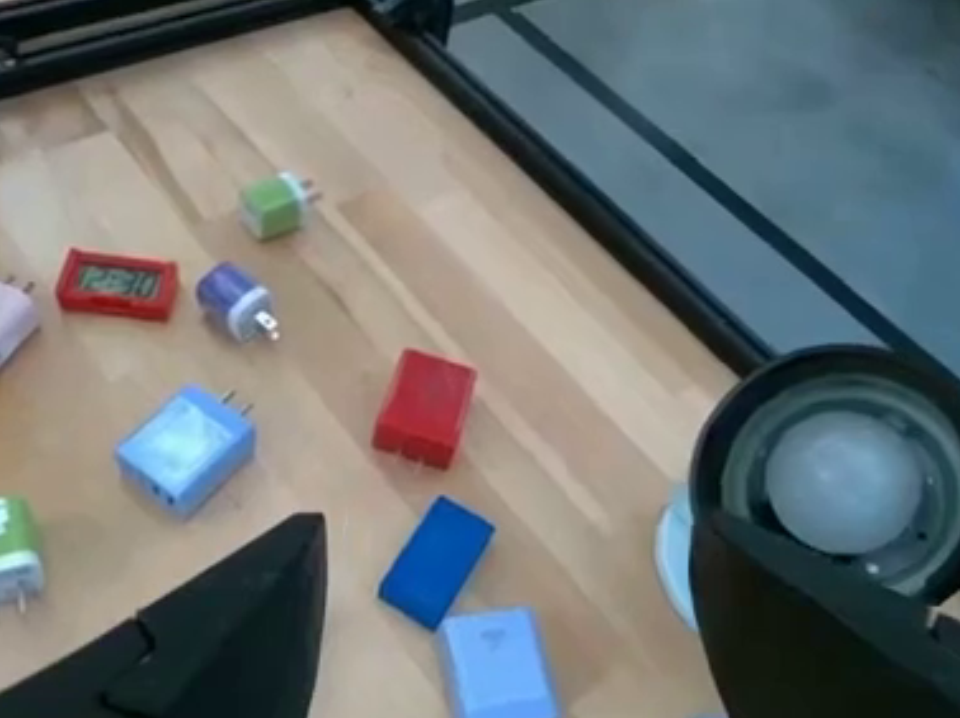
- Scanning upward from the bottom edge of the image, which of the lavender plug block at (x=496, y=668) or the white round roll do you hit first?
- the lavender plug block
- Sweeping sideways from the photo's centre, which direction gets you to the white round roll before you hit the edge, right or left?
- right
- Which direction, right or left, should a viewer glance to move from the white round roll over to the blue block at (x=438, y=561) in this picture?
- left
